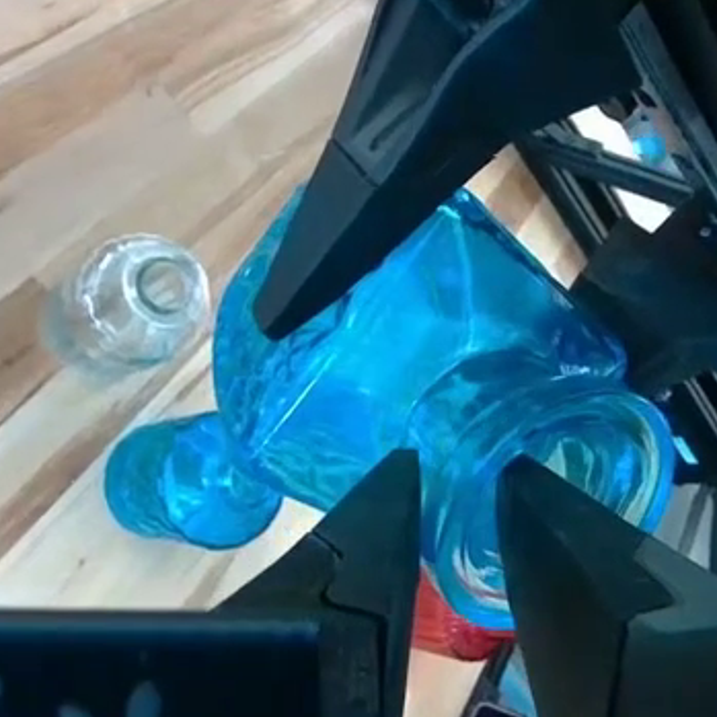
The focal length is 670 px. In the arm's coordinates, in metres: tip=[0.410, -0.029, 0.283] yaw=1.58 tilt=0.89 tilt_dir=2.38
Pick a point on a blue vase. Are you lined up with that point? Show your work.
Blue vase: at (455, 366)
Spot straight below the gripper: (44, 515)
Gap right in the picture ≈ 0.001 m
Gap up in the picture ≈ 0.020 m
Picture right, in the arm's axes = (cos(yaw), sin(yaw)) = (cos(1.58), sin(1.58)) = (-0.009, 1.000)
Picture up, in the arm's axes = (-sin(yaw), cos(yaw)) = (-1.000, -0.009)
Move = gap right × picture right + gap up × picture up = 0.001 × (-0.009, 1.000) + 0.020 × (-1.000, -0.009) = (-0.020, 0.001) m
New position = tip + move = (0.410, -0.029) + (-0.020, 0.001) = (0.390, -0.028) m
Length of the move = √((-0.020)² + 0.001²) = 0.02002 m
Lined up (within 0.02 m)? 0.02002 ≥ 0.02, so no
